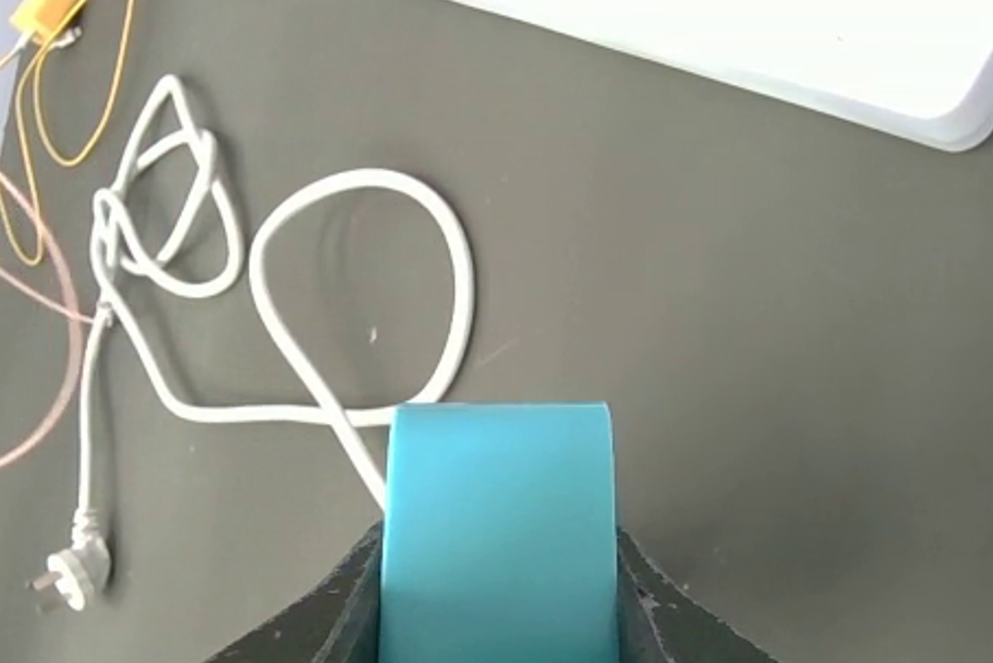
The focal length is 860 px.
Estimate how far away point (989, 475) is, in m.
0.203
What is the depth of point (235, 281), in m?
0.451
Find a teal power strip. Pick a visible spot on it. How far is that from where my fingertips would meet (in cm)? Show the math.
Where the fingertips would meet: at (503, 542), depth ≈ 14.9 cm
Teal power strip: at (497, 528), depth ≈ 11.2 cm
Forward = object depth - fingertip depth = 11.2 - 14.9 = -3.7 cm
Right of the fingertips ≈ 0.0 cm
Down from the fingertips ≈ -0.7 cm
Straight-line distance = √(forward² + right² + down²) = √((-3.7)² + 0.0² + (-0.7)²) = 3.8 cm
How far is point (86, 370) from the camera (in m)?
0.555
